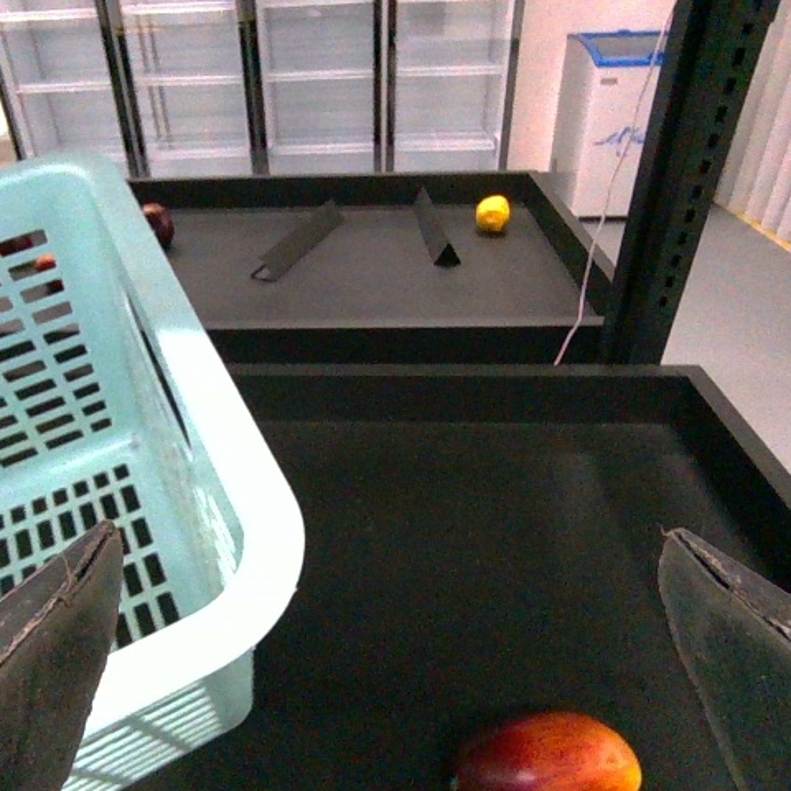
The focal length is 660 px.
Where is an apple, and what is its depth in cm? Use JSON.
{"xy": [546, 760], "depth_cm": 40.7}
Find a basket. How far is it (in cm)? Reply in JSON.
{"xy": [5, 429], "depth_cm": 39.6}
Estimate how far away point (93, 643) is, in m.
0.088
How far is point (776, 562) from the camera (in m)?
0.594
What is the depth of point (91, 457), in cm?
44.0
